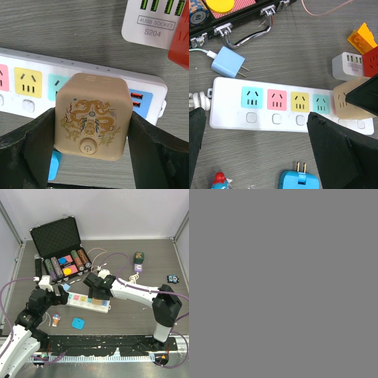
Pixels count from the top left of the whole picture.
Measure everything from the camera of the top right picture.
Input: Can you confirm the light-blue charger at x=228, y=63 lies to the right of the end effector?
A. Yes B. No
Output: B
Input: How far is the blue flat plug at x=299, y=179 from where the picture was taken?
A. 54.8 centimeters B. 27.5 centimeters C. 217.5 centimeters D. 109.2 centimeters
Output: B
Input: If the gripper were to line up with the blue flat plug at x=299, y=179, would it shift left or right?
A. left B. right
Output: B
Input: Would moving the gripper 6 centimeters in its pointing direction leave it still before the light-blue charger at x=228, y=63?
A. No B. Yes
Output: B
